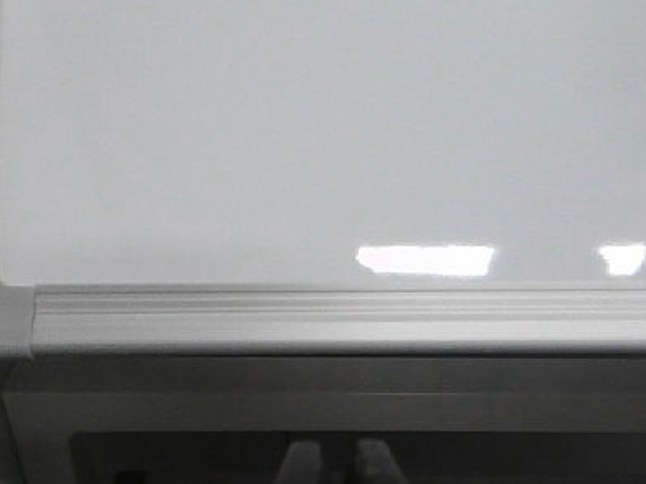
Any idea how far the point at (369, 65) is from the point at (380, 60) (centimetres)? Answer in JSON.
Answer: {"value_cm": 0.4}
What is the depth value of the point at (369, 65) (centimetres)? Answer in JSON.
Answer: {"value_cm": 24.1}
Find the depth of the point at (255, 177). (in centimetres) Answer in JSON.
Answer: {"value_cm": 24.2}
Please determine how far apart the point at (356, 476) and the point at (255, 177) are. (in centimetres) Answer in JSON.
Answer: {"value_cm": 15.2}
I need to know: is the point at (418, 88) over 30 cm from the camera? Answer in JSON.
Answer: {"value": false}
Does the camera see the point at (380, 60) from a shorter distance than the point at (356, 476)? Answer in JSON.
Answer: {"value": false}
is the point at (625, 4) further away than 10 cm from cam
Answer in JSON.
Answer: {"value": true}
